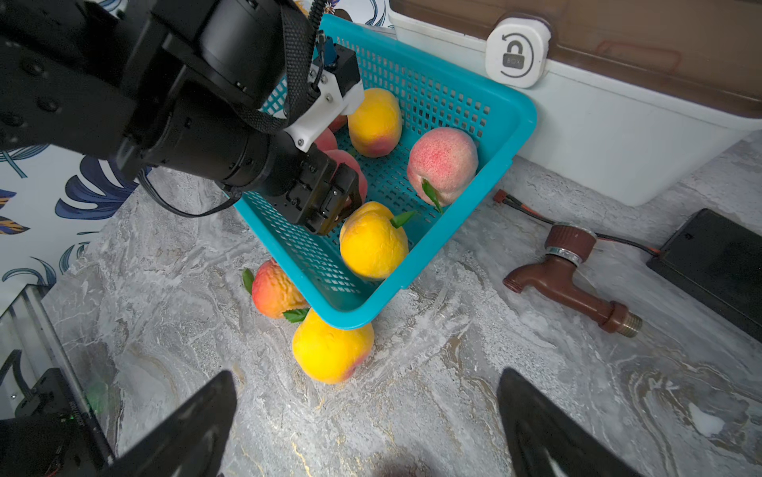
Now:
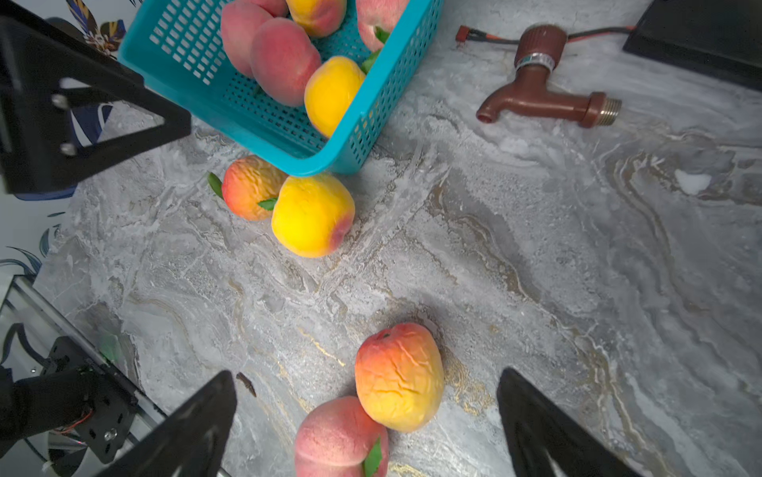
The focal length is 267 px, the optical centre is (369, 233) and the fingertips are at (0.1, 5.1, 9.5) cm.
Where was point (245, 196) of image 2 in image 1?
[273, 301]
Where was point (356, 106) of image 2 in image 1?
[398, 280]
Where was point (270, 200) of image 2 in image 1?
[295, 312]
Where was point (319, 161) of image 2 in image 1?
[351, 321]
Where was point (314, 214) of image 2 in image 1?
[337, 350]
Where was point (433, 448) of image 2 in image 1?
out of view
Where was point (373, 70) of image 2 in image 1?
[418, 249]
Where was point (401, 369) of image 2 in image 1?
out of view
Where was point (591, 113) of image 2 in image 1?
[613, 322]
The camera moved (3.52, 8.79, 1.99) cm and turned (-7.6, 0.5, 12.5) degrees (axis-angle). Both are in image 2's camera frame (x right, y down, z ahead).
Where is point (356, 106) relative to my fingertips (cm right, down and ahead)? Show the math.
Match in image 1: (398, 280)
Lens distortion: small, but non-square pixels can throw off triangulation
Depth by eye ≈ 19.8 cm
Right of the camera ≈ -0.9 cm
Down from the camera ≈ -8.8 cm
Offset = (right, down, depth) - fingertips = (-0.9, -8.8, 19.8) - (0.1, 5.1, 9.5) = (-1.0, -13.9, 10.3) cm
If I closed now, would that point be between the fingertips? no
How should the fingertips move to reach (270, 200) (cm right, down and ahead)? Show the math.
Match in image 1: (295, 312)
Lens distortion: small, but non-square pixels can throw off triangulation
Depth by eye ≈ 27.2 cm
Right of the camera ≈ -10.1 cm
Down from the camera ≈ -3.1 cm
Offset = (right, down, depth) - fingertips = (-10.1, -3.1, 27.2) - (0.1, 5.1, 9.5) = (-10.2, -8.2, 17.7) cm
If I closed now, would that point be between the fingertips? no
